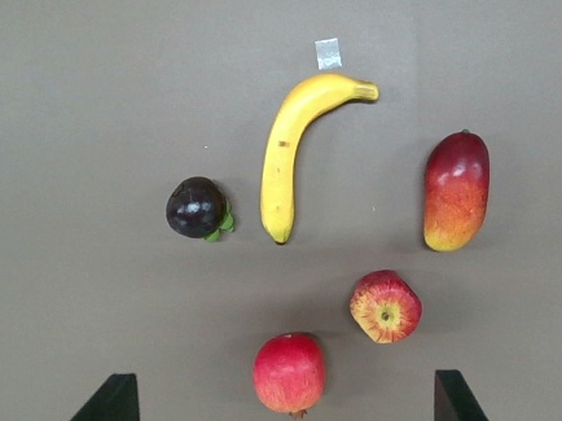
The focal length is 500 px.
* **the pomegranate est. width:** 7.2 centimetres
* **camera range to the pomegranate:** 49.9 centimetres
* **distance from camera to the banana:** 49.3 centimetres
